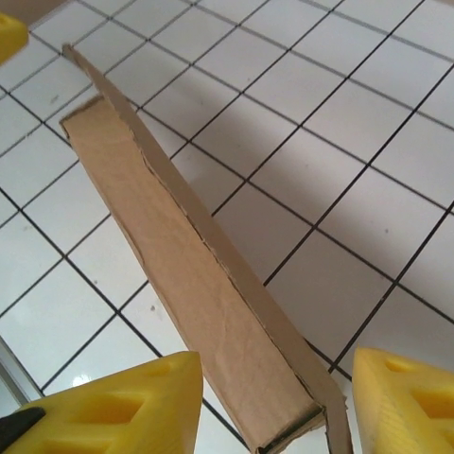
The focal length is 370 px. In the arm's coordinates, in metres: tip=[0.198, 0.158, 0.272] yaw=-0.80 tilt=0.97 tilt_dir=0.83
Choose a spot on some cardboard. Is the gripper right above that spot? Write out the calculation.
Cardboard: pixel (270, 380)
Where the gripper would land: (294, 401)
Offset right in the picture ≈ -0.013 m
Offset up in the picture ≈ 0.010 m
Picture right, in the arm's axes = (cos(yaw), sin(yaw)) = (cos(-0.80), sin(-0.80)) = (0.697, -0.717)
Picture up, in the arm's axes = (-sin(yaw), cos(yaw)) = (0.717, 0.697)
Move = offset right × picture right + offset up × picture up = -0.013 × (0.697, -0.717) + 0.010 × (0.717, 0.697) = (-0.002, 0.016) m
Target = tip + move = (0.198, 0.158) + (-0.002, 0.016) = (0.196, 0.174) m
Distance to move = √((-0.002)² + 0.016²) = 0.016 m
Lined up (within 0.02 m)? 0.016 < 0.02, so yes
